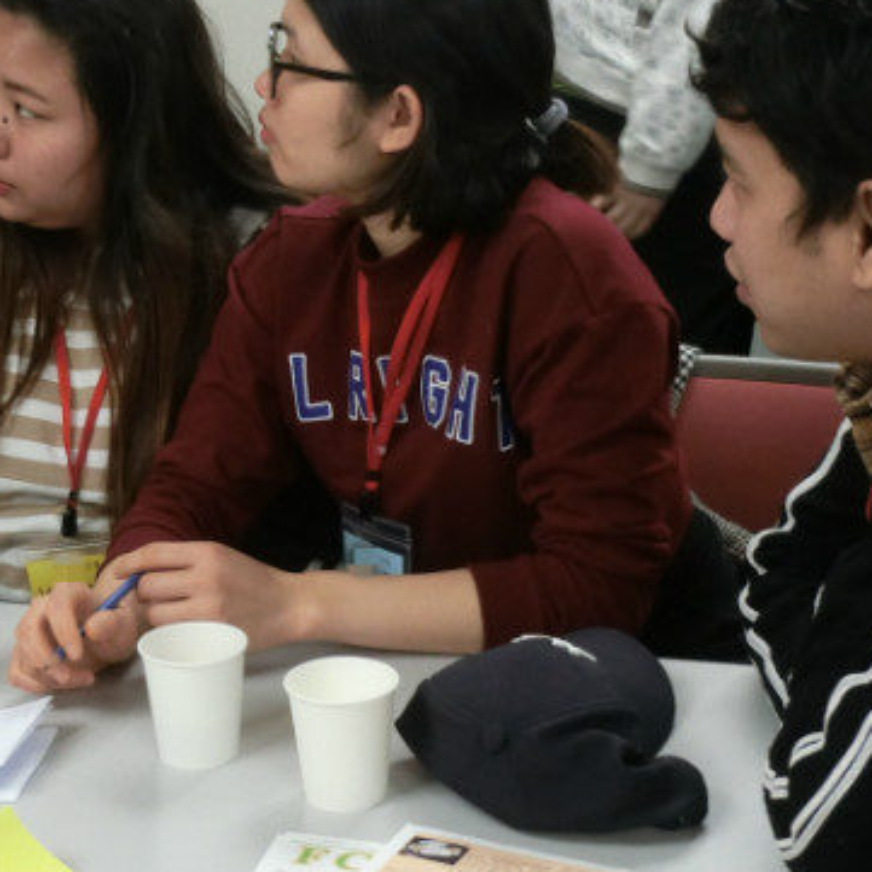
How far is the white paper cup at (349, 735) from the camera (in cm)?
140.4
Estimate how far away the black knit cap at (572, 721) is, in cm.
137.6
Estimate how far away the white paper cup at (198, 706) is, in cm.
147.3
